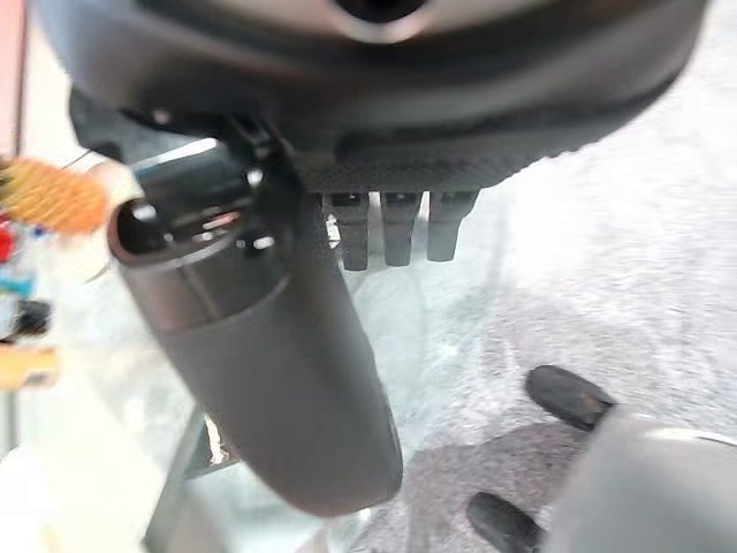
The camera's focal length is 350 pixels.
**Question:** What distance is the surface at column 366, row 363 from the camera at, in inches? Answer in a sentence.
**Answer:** The range from the camera to the surface at column 366, row 363 is 3.7 in.

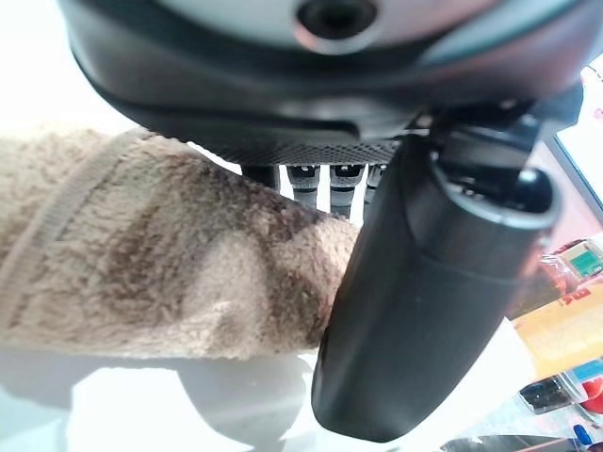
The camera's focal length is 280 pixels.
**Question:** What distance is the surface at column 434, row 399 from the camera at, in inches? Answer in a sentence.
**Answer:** The range from the camera to the surface at column 434, row 399 is 2.9 in.

